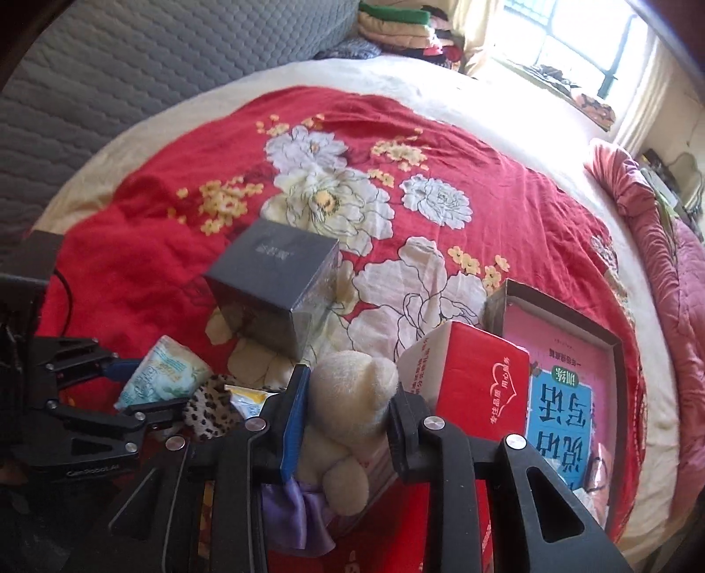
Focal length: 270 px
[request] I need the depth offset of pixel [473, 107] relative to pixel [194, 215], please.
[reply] Compared with pixel [194, 215], pixel [473, 107] is farther from the lens by 37.8 cm.
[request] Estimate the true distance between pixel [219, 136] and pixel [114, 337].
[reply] From pixel [219, 136] to pixel [114, 337] it is 35.4 cm.
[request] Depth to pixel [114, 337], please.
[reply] The distance between the camera and pixel [114, 337] comes out to 19.2 cm.
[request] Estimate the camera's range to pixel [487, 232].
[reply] Along the camera's viewing axis, pixel [487, 232] is 31.4 cm out.
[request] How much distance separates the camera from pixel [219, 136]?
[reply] Pixel [219, 136] sits 35.8 cm from the camera.
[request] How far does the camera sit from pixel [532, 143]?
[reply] From the viewpoint of this photo, pixel [532, 143] is 58.6 cm away.
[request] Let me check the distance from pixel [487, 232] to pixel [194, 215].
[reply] As the crow flies, pixel [487, 232] to pixel [194, 215] is 36.7 cm.
